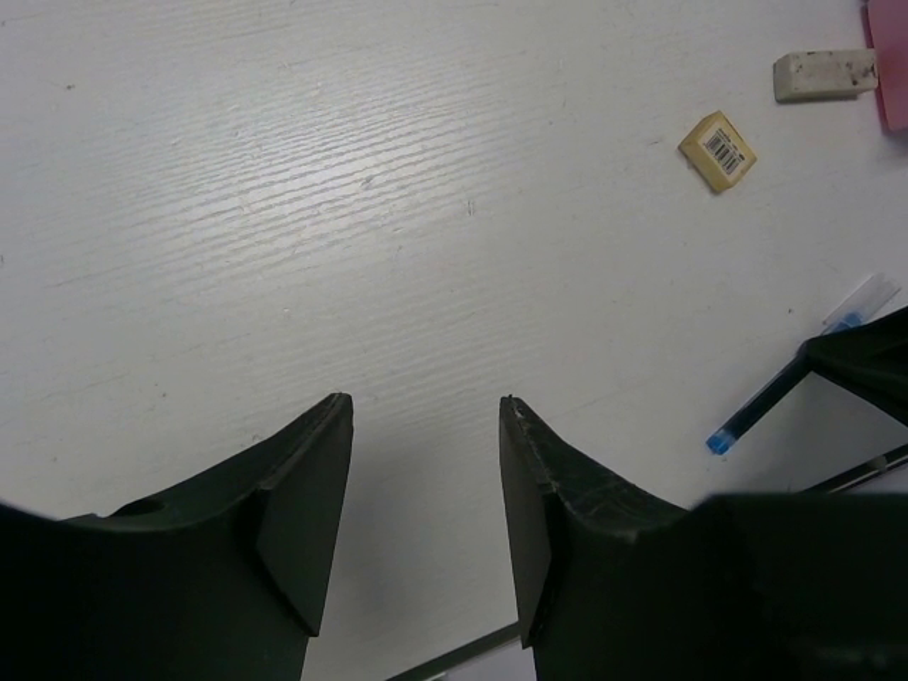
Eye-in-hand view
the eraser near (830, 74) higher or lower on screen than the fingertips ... higher
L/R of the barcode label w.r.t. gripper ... right
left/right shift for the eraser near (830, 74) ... right 20.5 cm
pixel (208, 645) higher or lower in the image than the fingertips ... lower
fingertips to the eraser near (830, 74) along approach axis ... 21.0 cm
